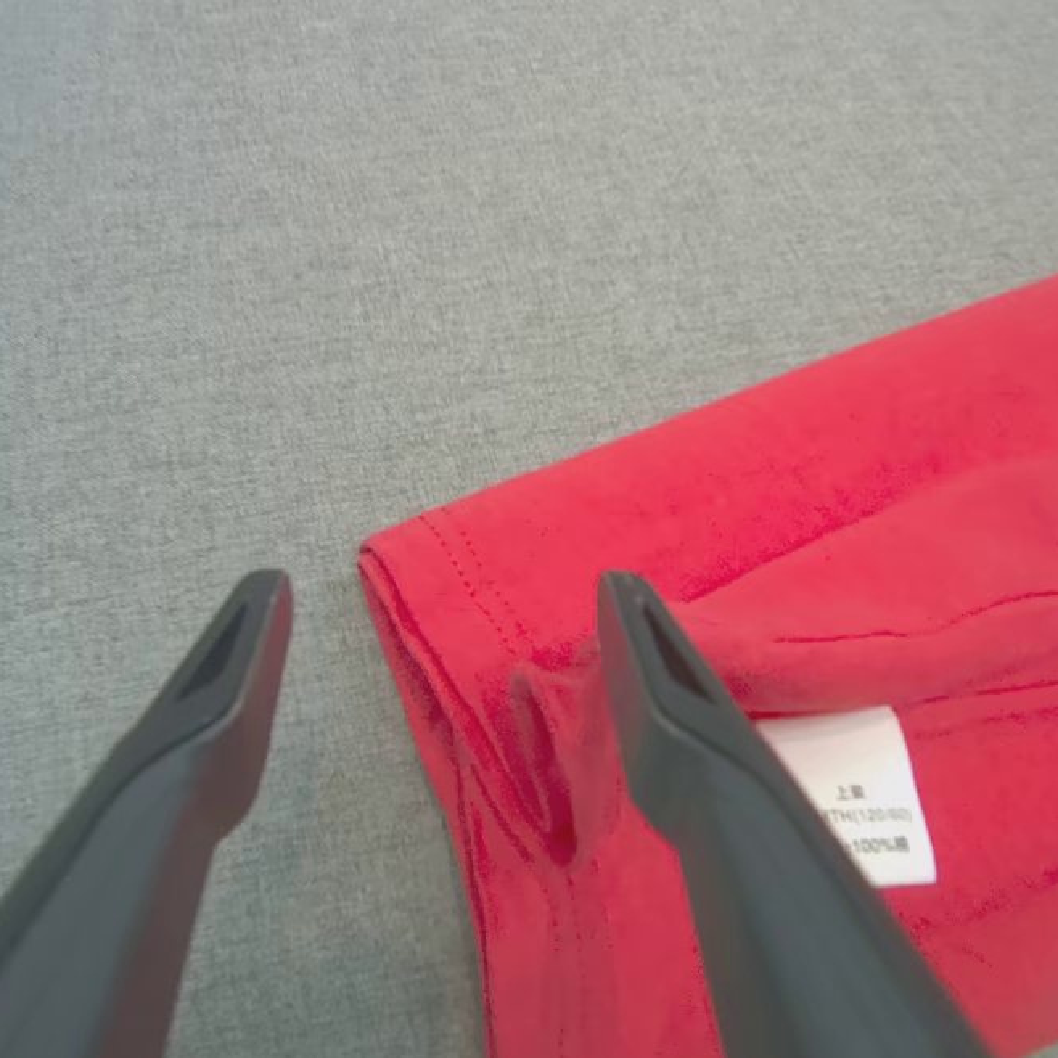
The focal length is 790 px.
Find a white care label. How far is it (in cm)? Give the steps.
Location: (840, 750)
Opposite edges: (820, 715), (935, 870)
Apparent size = sqrt((935 - 820)^2 + (870 - 715)^2) = 193 px
True size ≈ 3.3 cm
Distance = focal length * true size / apparent size = 790 * 3.3 / 193 = 13.5 cm
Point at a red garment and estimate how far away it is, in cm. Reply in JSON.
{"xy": [946, 533], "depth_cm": 15.7}
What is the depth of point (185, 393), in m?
0.178
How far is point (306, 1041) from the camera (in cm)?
13.8
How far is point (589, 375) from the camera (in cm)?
18.3
